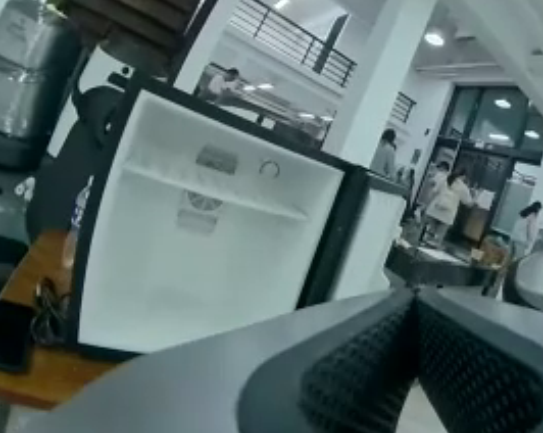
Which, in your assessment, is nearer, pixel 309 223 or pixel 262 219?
pixel 309 223

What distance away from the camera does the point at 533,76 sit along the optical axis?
188.5 centimetres

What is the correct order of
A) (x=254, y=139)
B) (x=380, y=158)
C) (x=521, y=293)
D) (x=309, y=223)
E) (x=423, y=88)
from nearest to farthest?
(x=521, y=293) < (x=254, y=139) < (x=309, y=223) < (x=380, y=158) < (x=423, y=88)

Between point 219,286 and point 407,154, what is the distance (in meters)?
4.75

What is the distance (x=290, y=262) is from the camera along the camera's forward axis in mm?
672

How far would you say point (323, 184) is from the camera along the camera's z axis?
60.9 centimetres

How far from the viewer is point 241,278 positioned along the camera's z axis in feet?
2.69

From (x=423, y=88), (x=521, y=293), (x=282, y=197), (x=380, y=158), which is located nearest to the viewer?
(x=521, y=293)

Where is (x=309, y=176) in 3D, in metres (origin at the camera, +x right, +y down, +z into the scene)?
(0.078, -0.084, 0.673)

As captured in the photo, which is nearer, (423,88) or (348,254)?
(348,254)

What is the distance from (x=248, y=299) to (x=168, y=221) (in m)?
0.26

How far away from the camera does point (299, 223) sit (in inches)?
26.53

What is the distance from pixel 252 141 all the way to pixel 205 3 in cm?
274.5

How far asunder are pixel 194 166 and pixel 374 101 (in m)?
1.16

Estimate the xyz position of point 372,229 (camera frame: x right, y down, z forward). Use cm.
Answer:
(21.9, 3.5, 67.5)

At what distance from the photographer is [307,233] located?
639mm

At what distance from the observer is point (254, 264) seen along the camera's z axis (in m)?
0.82

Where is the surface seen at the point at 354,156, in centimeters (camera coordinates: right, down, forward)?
(41.7, -31.0, 156.8)

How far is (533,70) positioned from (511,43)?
0.44 meters

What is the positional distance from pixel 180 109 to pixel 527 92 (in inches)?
126.89

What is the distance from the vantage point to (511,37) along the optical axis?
65.55 inches

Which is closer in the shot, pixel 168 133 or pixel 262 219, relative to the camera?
pixel 168 133

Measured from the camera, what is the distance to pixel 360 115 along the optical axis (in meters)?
1.50
